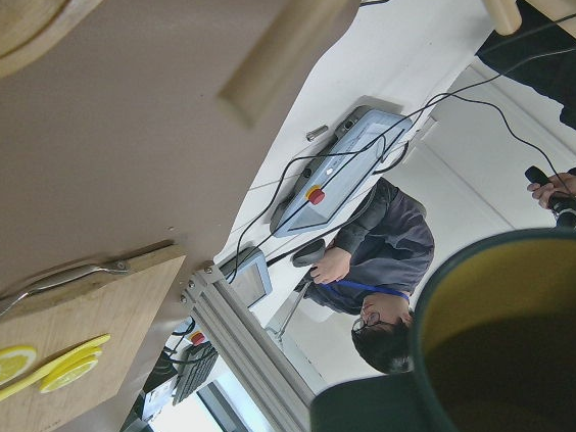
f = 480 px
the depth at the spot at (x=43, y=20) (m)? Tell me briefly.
The depth of the spot at (x=43, y=20) is 0.208m.
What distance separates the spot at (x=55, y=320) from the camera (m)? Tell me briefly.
The z-distance from the camera to the spot at (x=55, y=320) is 0.392m.
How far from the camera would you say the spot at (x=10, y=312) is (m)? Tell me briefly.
Measured from the camera, the spot at (x=10, y=312) is 0.352m away.
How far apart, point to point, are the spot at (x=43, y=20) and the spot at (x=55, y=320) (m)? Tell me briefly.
Between the spot at (x=43, y=20) and the spot at (x=55, y=320), the distance is 0.265m.
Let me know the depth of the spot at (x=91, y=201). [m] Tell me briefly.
Measured from the camera, the spot at (x=91, y=201) is 0.336m away.
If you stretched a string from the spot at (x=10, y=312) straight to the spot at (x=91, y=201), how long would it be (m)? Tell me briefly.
Between the spot at (x=10, y=312) and the spot at (x=91, y=201), the distance is 0.107m.
